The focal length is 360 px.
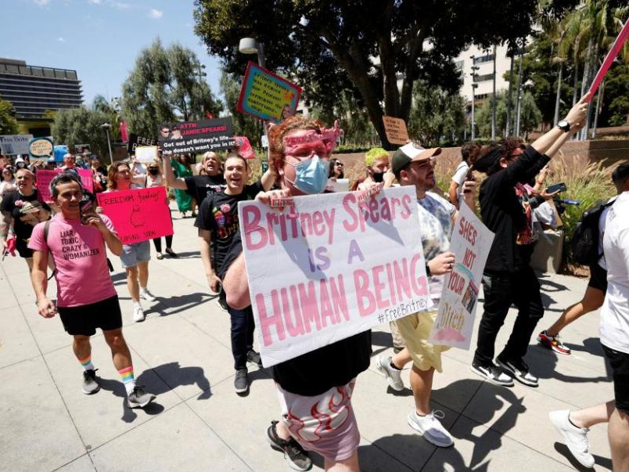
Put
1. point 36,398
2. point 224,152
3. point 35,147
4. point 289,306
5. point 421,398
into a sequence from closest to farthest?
point 289,306 < point 421,398 < point 36,398 < point 35,147 < point 224,152

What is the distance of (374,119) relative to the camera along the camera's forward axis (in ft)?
54.2

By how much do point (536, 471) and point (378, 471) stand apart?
0.98 m

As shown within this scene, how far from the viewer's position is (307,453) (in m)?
2.47

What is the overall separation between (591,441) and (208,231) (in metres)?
3.33

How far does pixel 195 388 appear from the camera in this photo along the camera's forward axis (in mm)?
3316

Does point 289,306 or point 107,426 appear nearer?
point 289,306

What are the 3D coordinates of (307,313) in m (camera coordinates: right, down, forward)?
(-0.03, 0.32, 1.53)

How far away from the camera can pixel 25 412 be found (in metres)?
3.11

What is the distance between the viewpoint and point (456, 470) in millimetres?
2311

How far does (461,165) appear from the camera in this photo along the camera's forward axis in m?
4.79

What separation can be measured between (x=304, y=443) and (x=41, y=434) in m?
2.41

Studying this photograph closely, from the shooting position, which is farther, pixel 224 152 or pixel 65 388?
pixel 224 152

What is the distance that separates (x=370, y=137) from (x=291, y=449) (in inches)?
1413

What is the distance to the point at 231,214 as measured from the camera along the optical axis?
3.30 metres

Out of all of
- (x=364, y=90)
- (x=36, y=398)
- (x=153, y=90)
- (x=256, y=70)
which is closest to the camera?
(x=36, y=398)

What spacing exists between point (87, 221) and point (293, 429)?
7.24 feet

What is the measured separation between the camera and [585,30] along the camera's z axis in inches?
839

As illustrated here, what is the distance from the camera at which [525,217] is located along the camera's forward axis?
289cm

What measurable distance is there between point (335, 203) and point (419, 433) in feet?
6.42

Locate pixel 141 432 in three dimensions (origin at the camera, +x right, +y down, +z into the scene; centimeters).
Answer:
(-131, 149, 281)

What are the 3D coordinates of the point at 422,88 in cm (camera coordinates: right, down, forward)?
(919, -1255, 3070)
